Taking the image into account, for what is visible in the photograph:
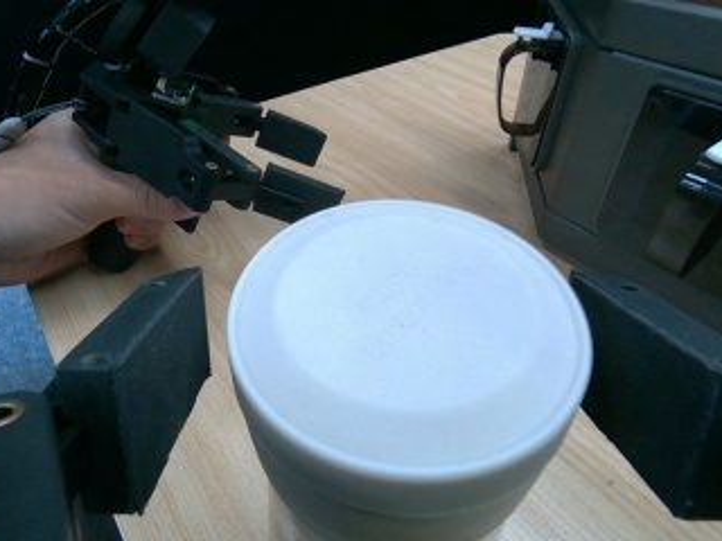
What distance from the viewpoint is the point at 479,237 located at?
0.255 feet

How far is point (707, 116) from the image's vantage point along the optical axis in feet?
0.565

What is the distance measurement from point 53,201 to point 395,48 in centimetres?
130.9

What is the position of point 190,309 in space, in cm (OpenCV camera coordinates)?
(-3.2, 0.7, 9.0)

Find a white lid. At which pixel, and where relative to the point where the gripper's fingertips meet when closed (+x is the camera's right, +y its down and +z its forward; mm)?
(411, 327), offset (1, -1, -59)

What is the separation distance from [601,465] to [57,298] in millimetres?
245

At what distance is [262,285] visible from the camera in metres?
0.069

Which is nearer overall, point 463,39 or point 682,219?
point 682,219

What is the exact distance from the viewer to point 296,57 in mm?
1197

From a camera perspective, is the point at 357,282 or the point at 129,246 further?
the point at 129,246

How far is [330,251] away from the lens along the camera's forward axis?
7.5 centimetres

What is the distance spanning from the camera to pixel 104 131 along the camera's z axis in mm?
199

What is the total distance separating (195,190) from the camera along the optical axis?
17.6 cm

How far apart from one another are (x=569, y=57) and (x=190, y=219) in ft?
0.603

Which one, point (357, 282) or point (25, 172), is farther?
point (25, 172)

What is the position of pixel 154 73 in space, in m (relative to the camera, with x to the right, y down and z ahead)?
(-0.087, -0.083, 0.203)

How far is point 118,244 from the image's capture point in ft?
0.780

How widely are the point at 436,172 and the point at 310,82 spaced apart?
1036 mm
